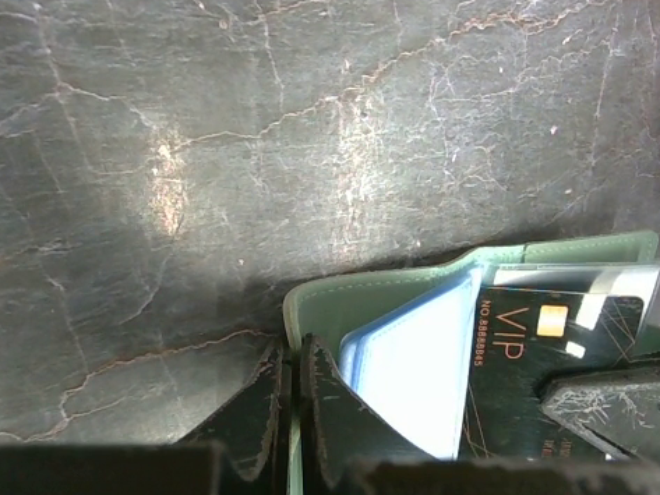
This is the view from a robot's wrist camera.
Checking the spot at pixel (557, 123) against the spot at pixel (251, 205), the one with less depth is the spot at pixel (251, 205).
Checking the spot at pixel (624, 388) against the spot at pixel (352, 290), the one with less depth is the spot at pixel (352, 290).
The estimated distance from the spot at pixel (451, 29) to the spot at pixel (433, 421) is five inches.
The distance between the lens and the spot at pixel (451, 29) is six inches.
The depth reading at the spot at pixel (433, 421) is seven inches.
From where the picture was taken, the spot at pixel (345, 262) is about six inches away.
